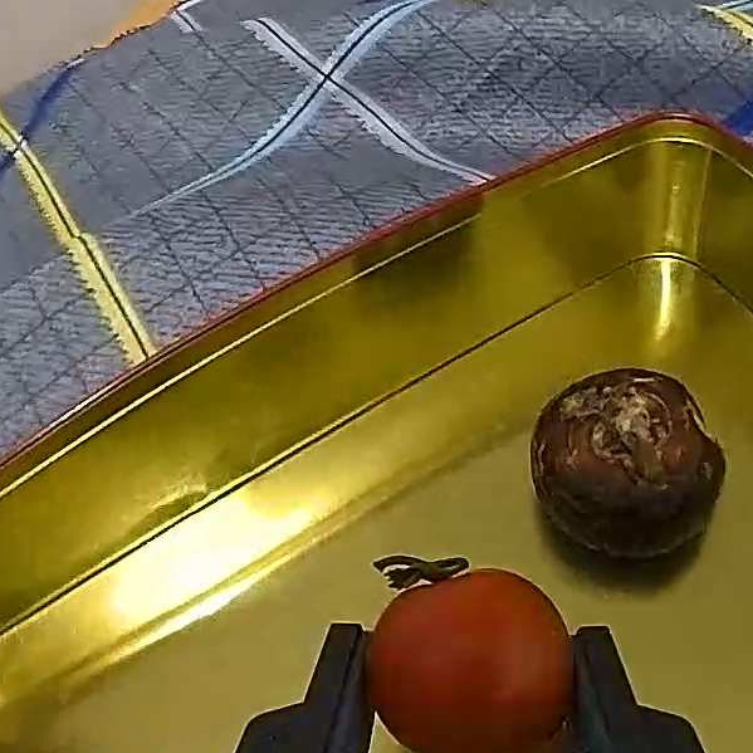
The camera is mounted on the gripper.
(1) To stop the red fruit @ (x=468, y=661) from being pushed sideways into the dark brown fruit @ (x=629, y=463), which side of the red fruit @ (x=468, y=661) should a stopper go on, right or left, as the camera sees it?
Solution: right
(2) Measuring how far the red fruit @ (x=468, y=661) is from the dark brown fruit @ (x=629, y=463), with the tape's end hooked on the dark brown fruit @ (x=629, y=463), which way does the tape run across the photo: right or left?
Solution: left
